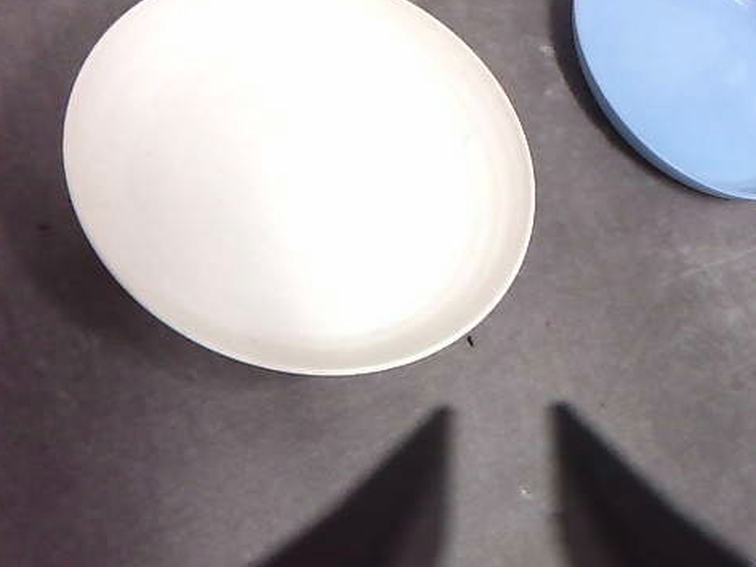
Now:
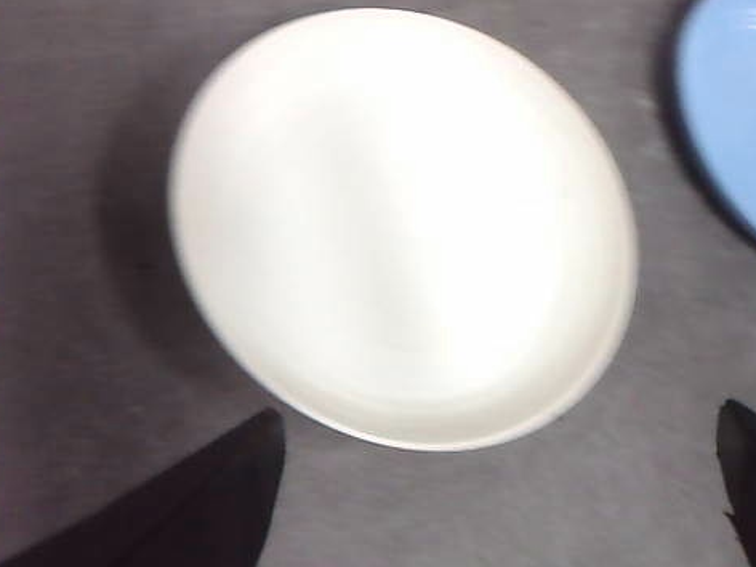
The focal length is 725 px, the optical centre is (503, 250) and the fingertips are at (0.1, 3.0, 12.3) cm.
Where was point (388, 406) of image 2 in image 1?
[298, 341]
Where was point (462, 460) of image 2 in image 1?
[380, 391]
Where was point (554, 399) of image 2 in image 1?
[464, 322]
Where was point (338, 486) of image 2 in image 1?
[254, 422]
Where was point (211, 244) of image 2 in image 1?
[105, 199]
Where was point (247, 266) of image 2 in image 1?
[147, 219]
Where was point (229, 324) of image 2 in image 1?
[131, 274]
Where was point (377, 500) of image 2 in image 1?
[294, 433]
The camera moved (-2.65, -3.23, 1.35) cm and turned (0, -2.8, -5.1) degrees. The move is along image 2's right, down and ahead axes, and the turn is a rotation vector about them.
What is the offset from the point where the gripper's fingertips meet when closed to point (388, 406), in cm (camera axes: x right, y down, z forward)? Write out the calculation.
Match in image 1: (298, 341)
Lens distortion: small
Without the rotation = (298, 341) rotated by (0, 2.8, 5.1) degrees = (329, 323)
Parallax in y = 323 - 406 = -83 px
Pixels from centre = 323 - 250 = 73 px
Depth = (focal length * move down - pixels from centre * move ahead) / parallax = (725 * (-3.23) - 73 * 1.35) / (-83) = (-2341.75 - 98.55) / (-83) = -2440.3 / (-83) = 29.4 cm
Right of the camera = (x - centre x) * depth / focal length = (388 - 503) * 29.4 / 725 = -4.7 cm
Down from the camera = (y - centre y) * depth / focal length = (406 - 250) * 29.4 / 725 = 6.3 cm
Offset = (right, down, depth) - fingertips = (-4.7, 6.3, 29.4) - (0.1, 3.0, 12.3) = (-4.8, 3.3, 17.1) cm
Would closing now pinch that exact spot? no
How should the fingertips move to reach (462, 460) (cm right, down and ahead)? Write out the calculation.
Match in image 1: (380, 391)
Lens distortion: small
Without the rotation = (380, 391) rotated by (0, 2.8, 5.1) degrees = (404, 380)
Parallax in y = 380 - 460 = -80 px
Pixels from centre = 380 - 250 = 130 px
Depth = (focal length * move down - pixels from centre * move ahead) / parallax = (725 * (-3.23) - 130 * 1.35) / (-80) = (-2341.75 - 175.5) / (-80) = -2517.25 / (-80) = 31.5 cm
Right of the camera = (x - centre x) * depth / focal length = (462 - 503) * 31.5 / 725 = -1.8 cm
Down from the camera = (y - centre y) * depth / focal length = (460 - 250) * 31.5 / 725 = 9.1 cm
Offset = (right, down, depth) - fingertips = (-1.8, 9.1, 31.5) - (0.1, 3.0, 12.3) = (-1.9, 6.1, 19.2) cm
Would closing now pinch that exact spot? no
